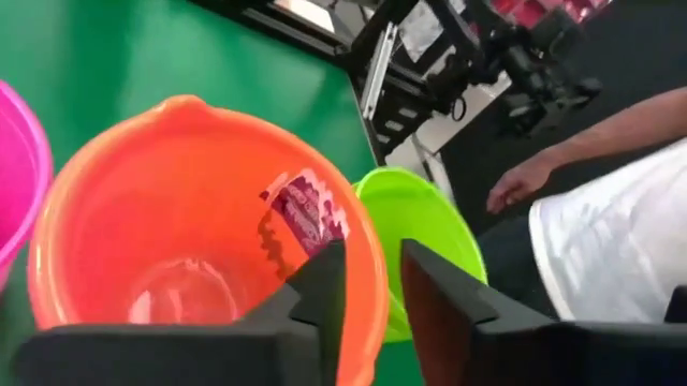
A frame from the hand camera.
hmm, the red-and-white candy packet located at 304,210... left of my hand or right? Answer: Left.
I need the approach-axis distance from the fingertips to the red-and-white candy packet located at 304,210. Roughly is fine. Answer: 0.13 m.
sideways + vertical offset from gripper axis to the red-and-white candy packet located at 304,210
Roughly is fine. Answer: Left: 0.04 m / down: 0.04 m.
